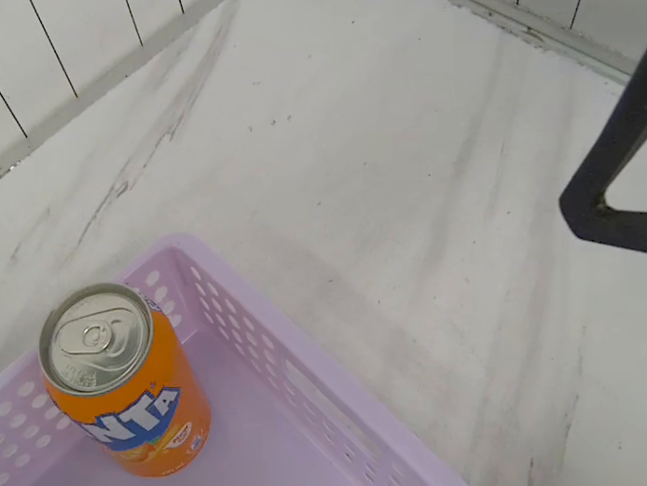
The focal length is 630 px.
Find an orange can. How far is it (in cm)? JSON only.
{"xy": [123, 383], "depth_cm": 27.0}
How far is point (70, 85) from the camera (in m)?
0.548
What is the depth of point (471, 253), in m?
0.394
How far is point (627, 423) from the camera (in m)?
0.336
